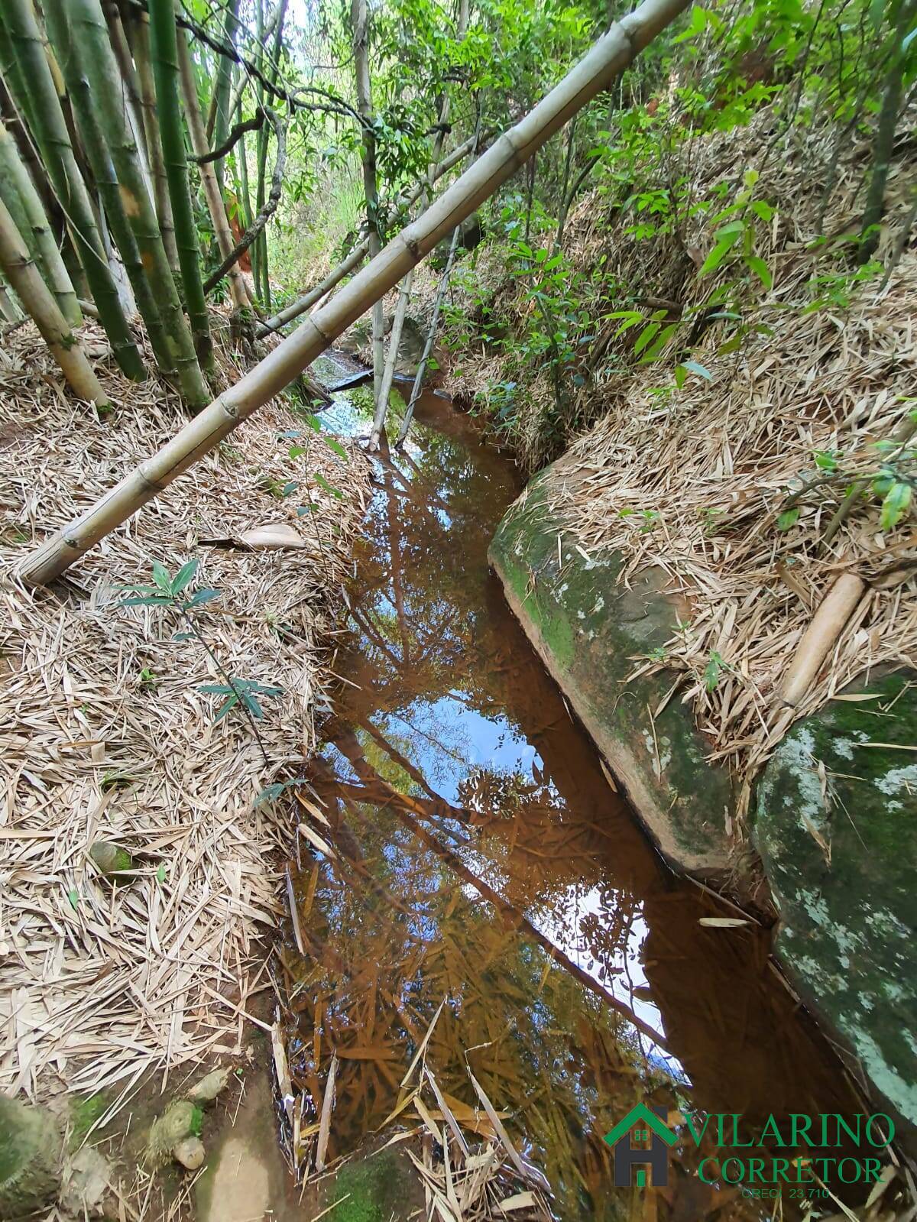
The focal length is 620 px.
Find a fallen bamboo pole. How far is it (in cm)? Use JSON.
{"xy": [356, 251], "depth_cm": 248.1}
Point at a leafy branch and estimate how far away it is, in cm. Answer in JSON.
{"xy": [183, 609], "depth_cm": 128.5}
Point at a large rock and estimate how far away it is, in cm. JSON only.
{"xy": [599, 673], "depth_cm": 148.0}
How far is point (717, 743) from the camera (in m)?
1.22
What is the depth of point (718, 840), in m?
1.21
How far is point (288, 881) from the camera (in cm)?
123.9
